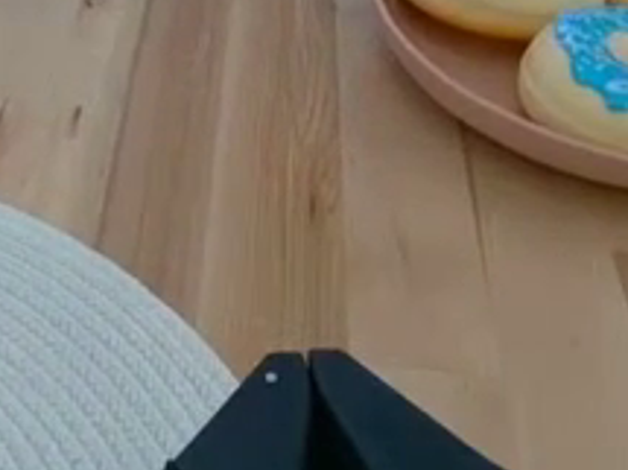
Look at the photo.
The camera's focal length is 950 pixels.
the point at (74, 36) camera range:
36.3 cm
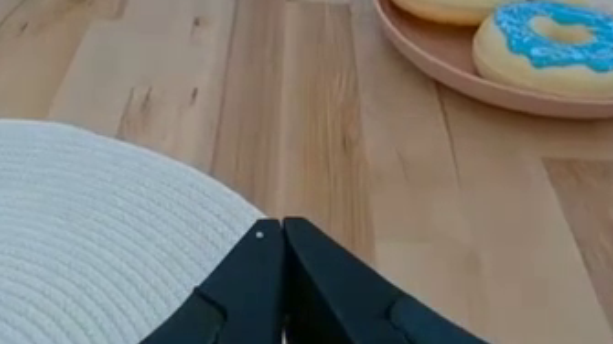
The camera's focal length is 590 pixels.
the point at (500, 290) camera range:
25.4 cm
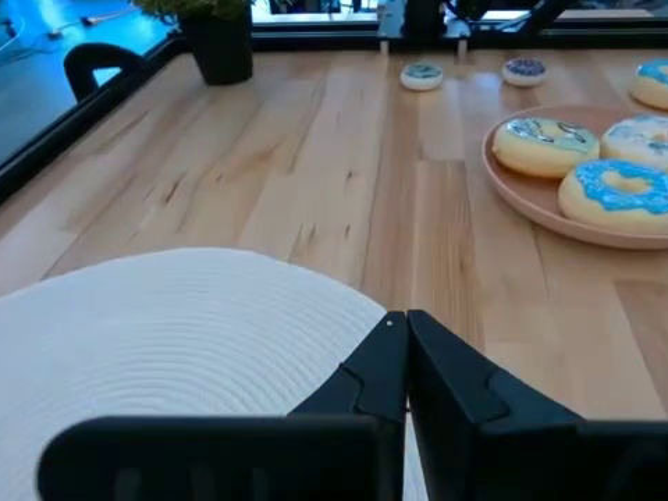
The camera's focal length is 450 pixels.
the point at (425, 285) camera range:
29.3 cm
